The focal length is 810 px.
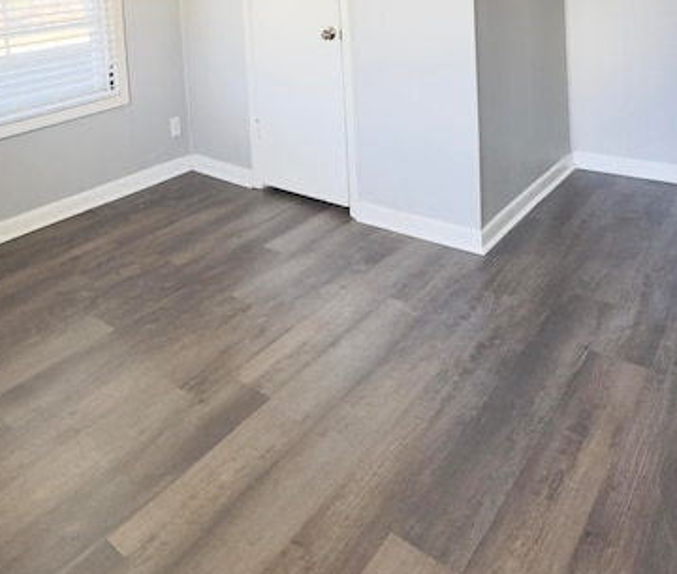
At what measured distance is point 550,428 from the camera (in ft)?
8.04

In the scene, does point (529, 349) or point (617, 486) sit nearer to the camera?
point (617, 486)

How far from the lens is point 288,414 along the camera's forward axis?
102 inches

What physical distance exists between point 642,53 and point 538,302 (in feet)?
6.66

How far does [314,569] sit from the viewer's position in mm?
1931

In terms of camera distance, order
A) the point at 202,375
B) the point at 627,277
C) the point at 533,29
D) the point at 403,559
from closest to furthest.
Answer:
the point at 403,559 < the point at 202,375 < the point at 627,277 < the point at 533,29

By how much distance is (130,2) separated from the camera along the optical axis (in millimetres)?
4617

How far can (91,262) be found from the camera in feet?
12.8

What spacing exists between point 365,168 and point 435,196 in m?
0.46

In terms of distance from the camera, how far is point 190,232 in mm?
4211

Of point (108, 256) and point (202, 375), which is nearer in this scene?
point (202, 375)

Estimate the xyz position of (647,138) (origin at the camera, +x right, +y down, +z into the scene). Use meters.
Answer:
(1.77, -0.85, 4.63)

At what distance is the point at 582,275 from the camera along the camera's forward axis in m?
3.50

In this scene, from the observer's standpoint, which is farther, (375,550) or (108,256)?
(108,256)

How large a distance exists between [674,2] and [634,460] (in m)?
3.03

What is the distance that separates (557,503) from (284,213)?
2643 mm

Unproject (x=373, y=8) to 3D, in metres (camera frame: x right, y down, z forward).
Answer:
(0.17, -1.34, 3.88)

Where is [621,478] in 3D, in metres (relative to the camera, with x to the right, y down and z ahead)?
(0.77, 0.52, 2.21)

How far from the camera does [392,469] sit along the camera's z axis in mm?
2289

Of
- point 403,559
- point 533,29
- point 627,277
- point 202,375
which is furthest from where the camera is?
point 533,29

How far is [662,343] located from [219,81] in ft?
10.2

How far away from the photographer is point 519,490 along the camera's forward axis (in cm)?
218

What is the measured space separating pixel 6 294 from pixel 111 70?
1638 millimetres
